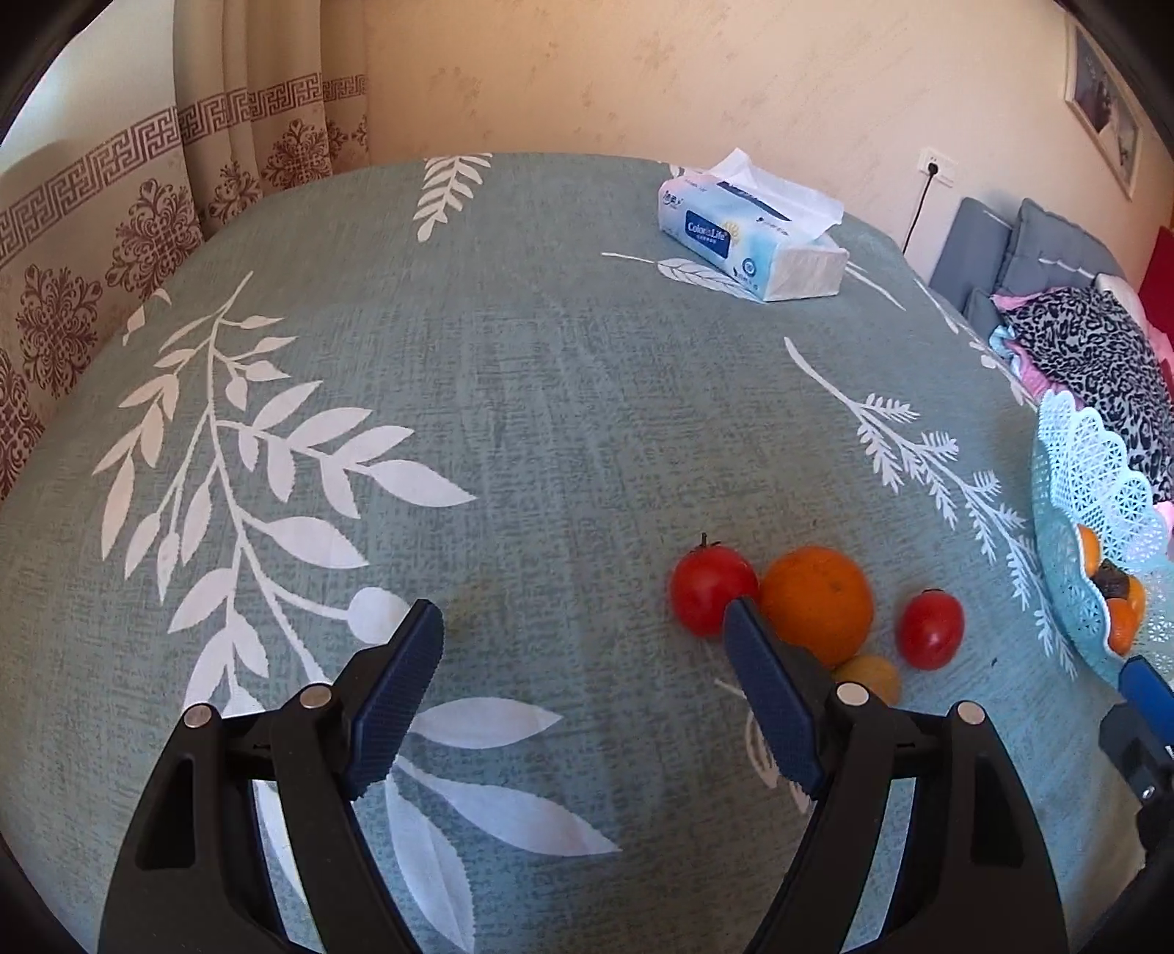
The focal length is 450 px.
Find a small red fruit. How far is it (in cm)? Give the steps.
Position in the image: (711, 574)
Edges: (678, 618), (740, 555)
Span in pixels = √((740 − 678)² + (618 − 555)²) = 88 px
Real span ≈ 2.6 cm
Depth = focal length × real span ÷ span in pixels = 450 × 2.6 ÷ 88 = 13.3 cm
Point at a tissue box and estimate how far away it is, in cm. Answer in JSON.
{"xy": [743, 236], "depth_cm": 24.3}
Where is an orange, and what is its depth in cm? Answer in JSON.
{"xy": [817, 597], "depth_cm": 11.1}
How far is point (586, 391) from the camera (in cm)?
19.0
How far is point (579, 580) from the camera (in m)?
0.140
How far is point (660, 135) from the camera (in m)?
0.783
